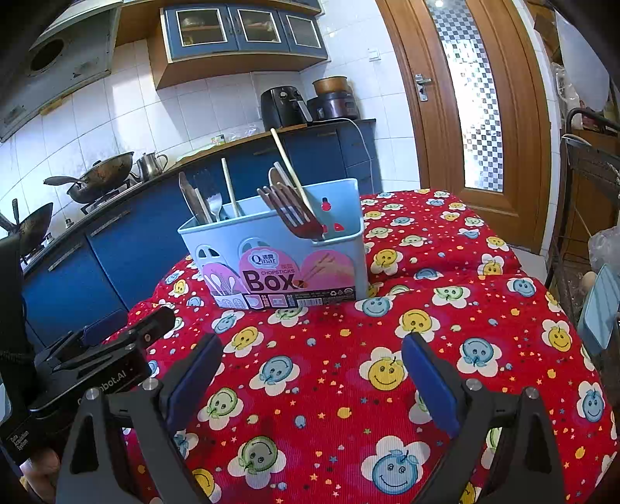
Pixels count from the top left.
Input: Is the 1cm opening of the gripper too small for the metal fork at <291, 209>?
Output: yes
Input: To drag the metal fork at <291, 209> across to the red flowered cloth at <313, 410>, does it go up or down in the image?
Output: down
